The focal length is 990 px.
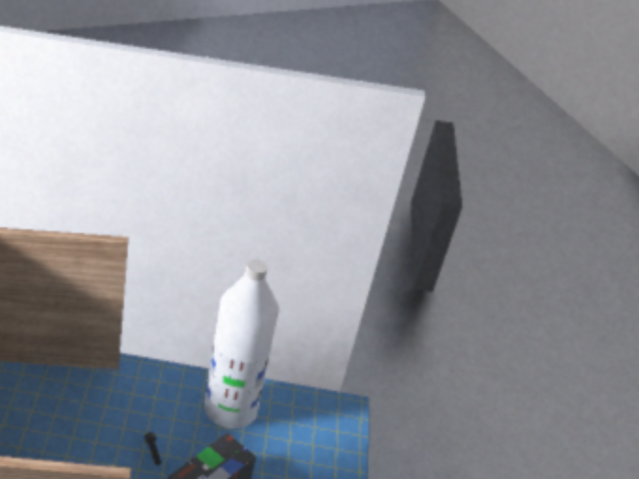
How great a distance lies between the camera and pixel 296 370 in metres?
2.186

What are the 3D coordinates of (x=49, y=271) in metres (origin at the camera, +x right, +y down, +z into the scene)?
(-0.416, 0.050, 1.495)

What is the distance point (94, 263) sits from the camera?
58.84 inches

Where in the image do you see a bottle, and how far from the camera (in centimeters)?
(241,348), 148.7 centimeters

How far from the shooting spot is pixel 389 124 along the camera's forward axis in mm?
1796

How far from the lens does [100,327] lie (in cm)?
158.1

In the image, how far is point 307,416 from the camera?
165.3 cm

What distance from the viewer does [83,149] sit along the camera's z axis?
185.0 centimetres

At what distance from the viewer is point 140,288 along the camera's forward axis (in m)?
2.060

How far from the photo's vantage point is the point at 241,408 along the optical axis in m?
1.573
